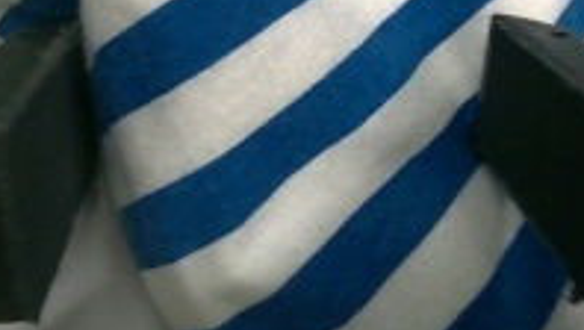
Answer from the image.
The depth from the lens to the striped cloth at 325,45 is 8.4cm.
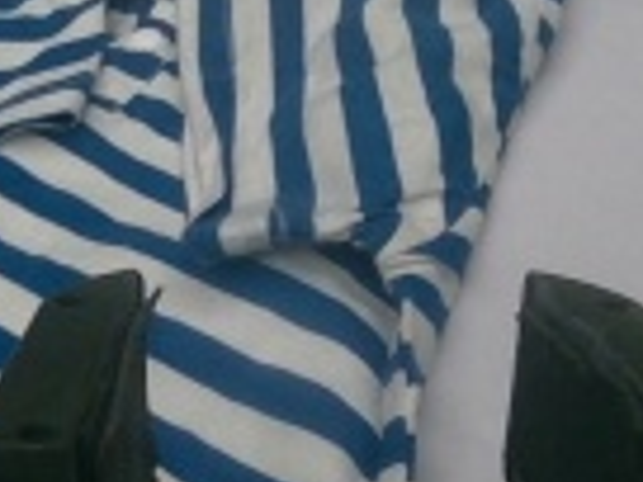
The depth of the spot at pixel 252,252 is 20.4cm.
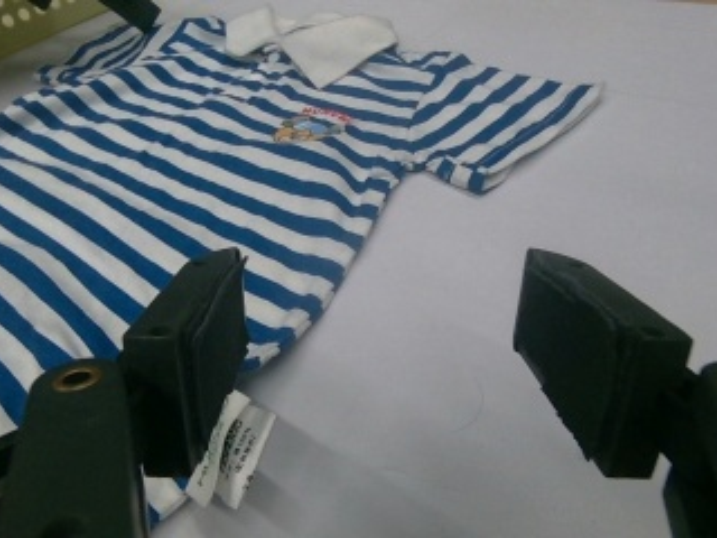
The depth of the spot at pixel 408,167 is 23.5cm.
